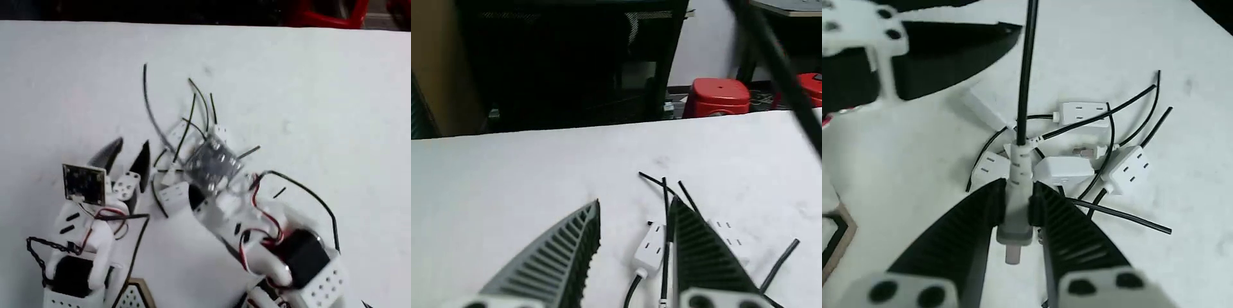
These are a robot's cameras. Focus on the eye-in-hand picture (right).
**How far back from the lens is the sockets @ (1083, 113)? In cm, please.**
approximately 30.5 centimeters

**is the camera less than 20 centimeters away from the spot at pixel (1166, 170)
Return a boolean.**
false

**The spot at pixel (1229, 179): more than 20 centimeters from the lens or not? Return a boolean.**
true

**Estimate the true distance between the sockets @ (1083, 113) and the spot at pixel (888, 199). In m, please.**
approximately 0.202 meters

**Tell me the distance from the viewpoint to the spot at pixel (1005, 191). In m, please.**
approximately 0.127 meters

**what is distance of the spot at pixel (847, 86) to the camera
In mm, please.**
approximately 99 millimeters

